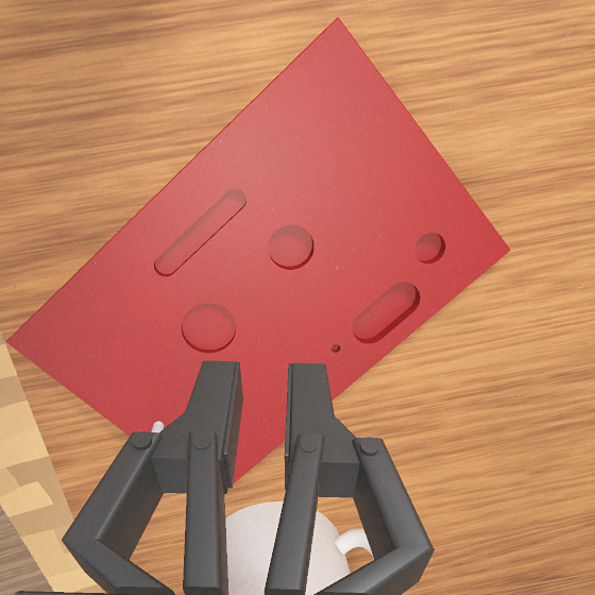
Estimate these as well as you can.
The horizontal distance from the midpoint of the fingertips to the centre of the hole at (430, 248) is 9.2cm.
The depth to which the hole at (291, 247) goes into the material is 0.7cm.
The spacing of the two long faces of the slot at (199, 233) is 1.1cm.
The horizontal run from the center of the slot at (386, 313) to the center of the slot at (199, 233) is 10.4cm.
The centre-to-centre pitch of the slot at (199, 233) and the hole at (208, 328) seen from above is 4.9cm.
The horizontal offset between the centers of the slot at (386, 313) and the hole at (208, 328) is 9.3cm.
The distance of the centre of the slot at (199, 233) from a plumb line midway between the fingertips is 3.5cm.
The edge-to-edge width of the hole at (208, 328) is 2.8cm.
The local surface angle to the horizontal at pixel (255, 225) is 0°.
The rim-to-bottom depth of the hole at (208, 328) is 0.4cm.
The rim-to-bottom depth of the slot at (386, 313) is 0.7cm.
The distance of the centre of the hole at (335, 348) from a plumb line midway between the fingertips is 5.8cm.
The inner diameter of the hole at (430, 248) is 1.6cm.
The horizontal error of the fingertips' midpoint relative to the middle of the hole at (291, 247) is 2.6cm.
